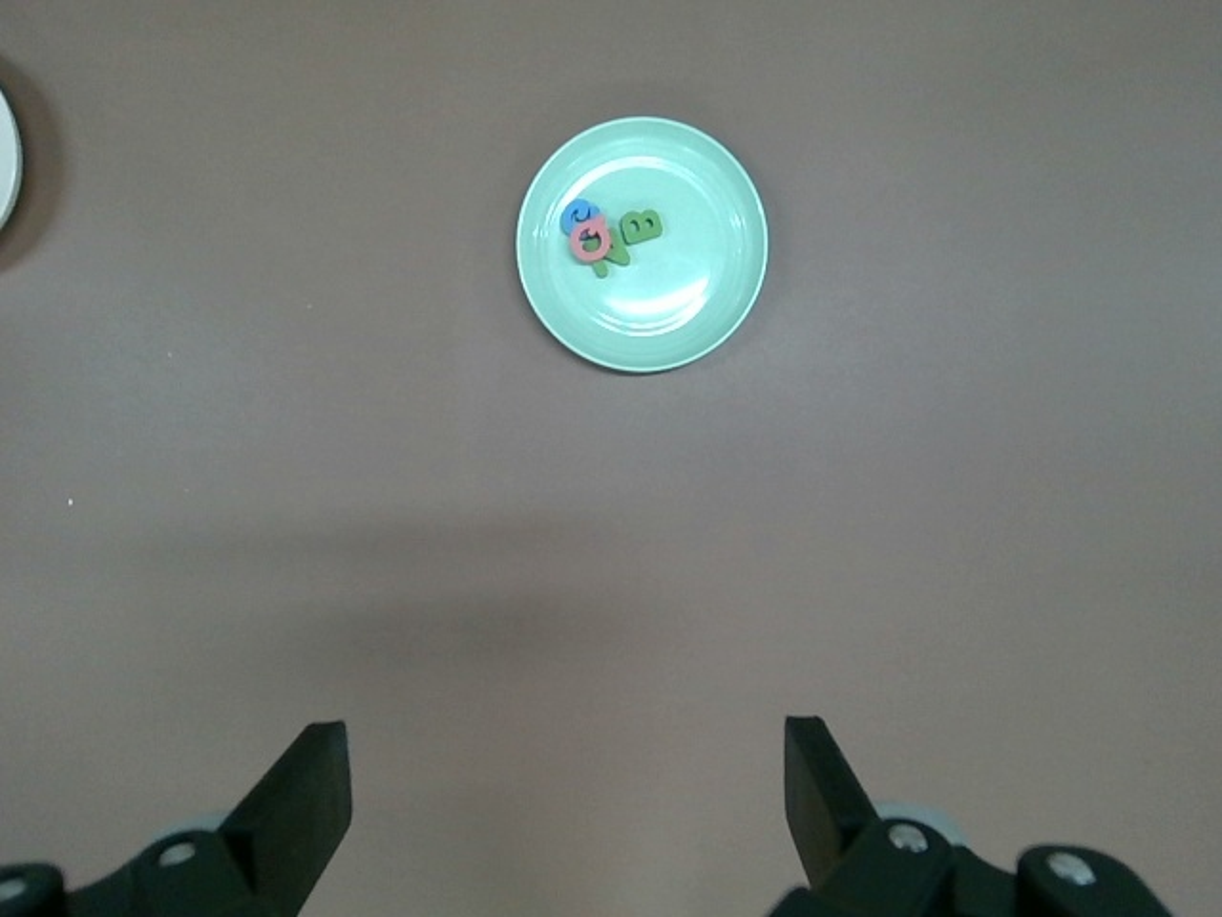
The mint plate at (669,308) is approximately 8 in in width.
